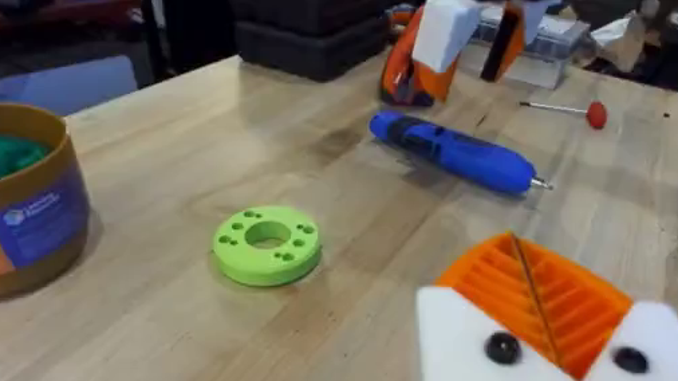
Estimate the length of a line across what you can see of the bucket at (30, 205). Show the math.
Real span ≈ 14.8 cm
Edge pixels: (29, 106), (29, 290)
Span in the image = 290 - 106 = 184 px
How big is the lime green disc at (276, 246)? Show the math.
Real span ≈ 8.5 cm
Edge pixels: (213, 246), (319, 246)
Span in the image = 319 - 213 = 106 px
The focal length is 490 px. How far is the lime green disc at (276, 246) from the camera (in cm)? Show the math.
Distance = focal length * real span / span in the image = 490 * 8.5 / 106 = 39.3 cm
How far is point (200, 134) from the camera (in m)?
0.580
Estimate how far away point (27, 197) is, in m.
0.327
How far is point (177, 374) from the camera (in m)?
0.322
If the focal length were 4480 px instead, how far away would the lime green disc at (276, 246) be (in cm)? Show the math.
Distance = focal length * real span / span in the image = 4480 * 8.5 / 106 = 359.2 cm
